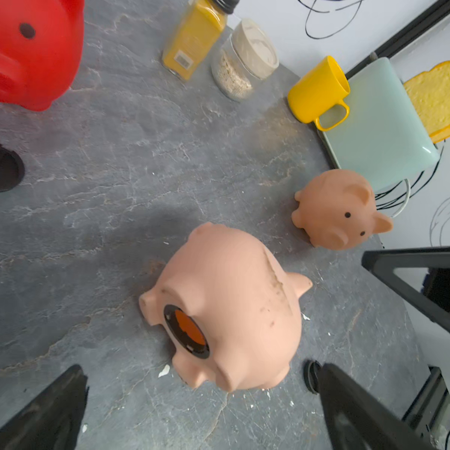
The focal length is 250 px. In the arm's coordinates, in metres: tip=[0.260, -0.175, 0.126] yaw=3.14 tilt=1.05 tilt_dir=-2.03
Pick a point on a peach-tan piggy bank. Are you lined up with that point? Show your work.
Peach-tan piggy bank: pixel (222, 299)
Spot straight below the gripper: (100, 359)
Offset right in the image: about 0.041 m
Offset up in the image: about 0.033 m
Image right, in the arm's axes = (cos(yaw), sin(yaw)) = (cos(3.14), sin(3.14)) = (-1.000, 0.002)
Image up, in the arm's axes = (-sin(yaw), cos(yaw)) = (-0.002, -1.000)
Move = offset right * image right + offset up * image up = 0.041 * (-1.000, 0.002) + 0.033 * (-0.002, -1.000) = (-0.041, -0.033) m
New position = tip + move = (0.260, -0.175) + (-0.041, -0.033) = (0.219, -0.208) m
Length of the move = sqrt((-0.041)^2 + (-0.033)^2) = 0.053 m
Lined up (within 0.02 m)? 0.053 >= 0.02, so no
